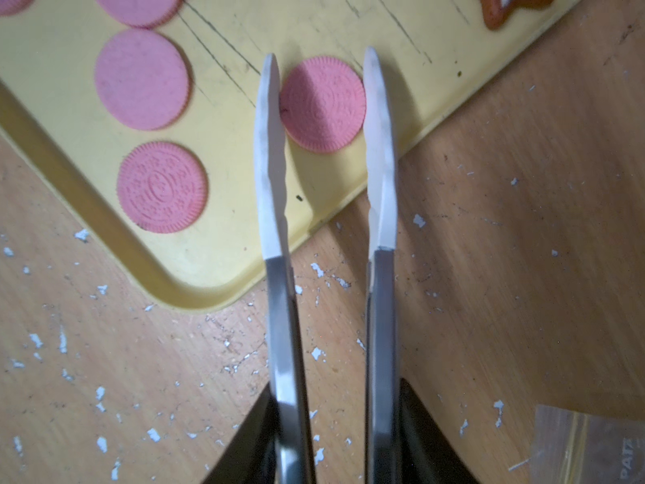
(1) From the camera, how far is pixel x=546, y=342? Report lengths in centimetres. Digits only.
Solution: 15.7
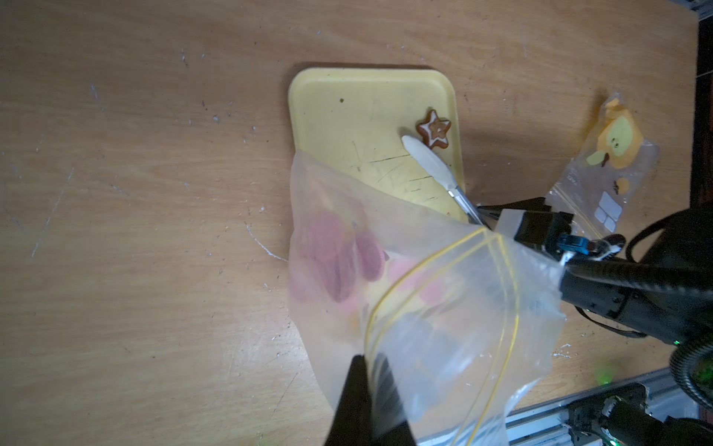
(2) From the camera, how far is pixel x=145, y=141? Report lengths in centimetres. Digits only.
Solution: 24.8
